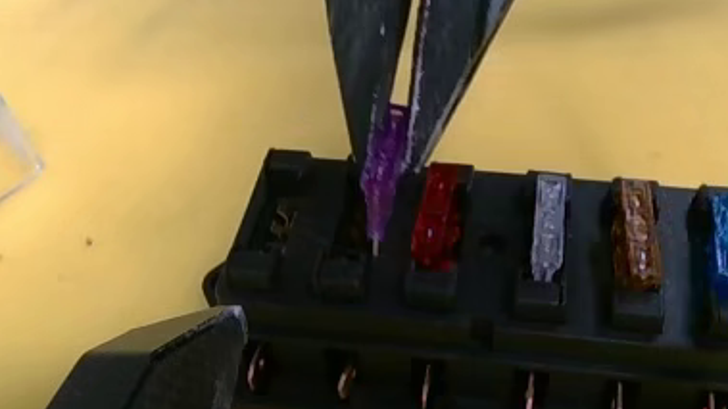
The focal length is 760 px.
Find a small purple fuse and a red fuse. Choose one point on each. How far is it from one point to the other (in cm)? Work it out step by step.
Small purple fuse: at (390, 137), depth: about 11.4 cm
Red fuse: at (436, 225), depth: about 12.5 cm
Gap in the image plane: about 1.5 cm
Depth gap = 12.5 - 11.4 = 1.1 cm
Total distance = sqrt(gap in the image plane^2 + depth gap^2) = sqrt(1.5^2 + 1.1^2) = 1.9 cm
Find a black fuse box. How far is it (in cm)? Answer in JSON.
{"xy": [385, 348], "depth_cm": 12.5}
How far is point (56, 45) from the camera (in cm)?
21.1
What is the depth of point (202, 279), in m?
0.16
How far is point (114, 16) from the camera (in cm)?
21.9
